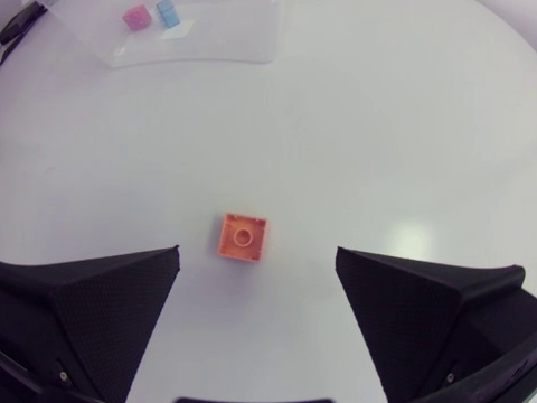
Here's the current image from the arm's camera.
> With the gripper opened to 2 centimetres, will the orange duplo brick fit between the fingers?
no
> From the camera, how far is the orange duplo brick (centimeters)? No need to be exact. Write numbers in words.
eighteen centimetres
